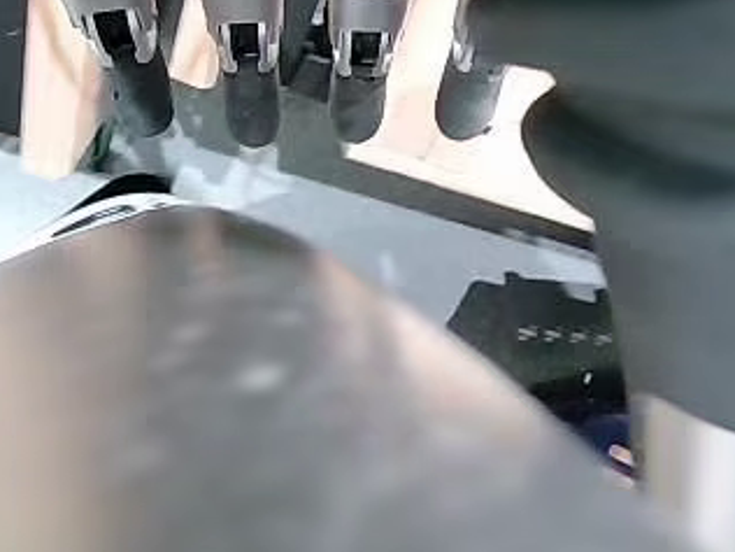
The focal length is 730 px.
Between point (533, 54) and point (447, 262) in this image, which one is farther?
point (447, 262)

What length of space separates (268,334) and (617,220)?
59mm

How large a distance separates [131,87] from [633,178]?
4.36 inches

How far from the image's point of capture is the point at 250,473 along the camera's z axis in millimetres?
85

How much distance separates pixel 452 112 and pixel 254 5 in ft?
0.165

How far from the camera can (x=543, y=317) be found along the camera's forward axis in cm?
76.3

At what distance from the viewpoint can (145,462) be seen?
86mm

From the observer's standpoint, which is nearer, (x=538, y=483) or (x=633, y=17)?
(x=633, y=17)

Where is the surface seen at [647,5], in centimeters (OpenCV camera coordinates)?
(2.0, -2.0, 5.6)

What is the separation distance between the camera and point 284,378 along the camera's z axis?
0.101 m

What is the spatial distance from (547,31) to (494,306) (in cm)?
74.9

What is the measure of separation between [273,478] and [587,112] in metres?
0.052

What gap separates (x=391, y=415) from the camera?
99 mm

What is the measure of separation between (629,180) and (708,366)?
0.021 m

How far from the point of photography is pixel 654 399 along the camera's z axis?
81 mm

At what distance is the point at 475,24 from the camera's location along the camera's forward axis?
0.228 ft

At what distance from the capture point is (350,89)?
0.169m

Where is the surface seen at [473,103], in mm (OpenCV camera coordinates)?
(23, -38, 165)

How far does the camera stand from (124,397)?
96 millimetres

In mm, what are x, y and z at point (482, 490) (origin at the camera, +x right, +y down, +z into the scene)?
(14, 26, 88)

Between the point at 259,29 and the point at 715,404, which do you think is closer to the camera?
the point at 715,404

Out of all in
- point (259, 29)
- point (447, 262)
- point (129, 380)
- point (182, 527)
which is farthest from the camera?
point (447, 262)

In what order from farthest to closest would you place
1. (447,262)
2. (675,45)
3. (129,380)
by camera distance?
(447,262) > (129,380) > (675,45)
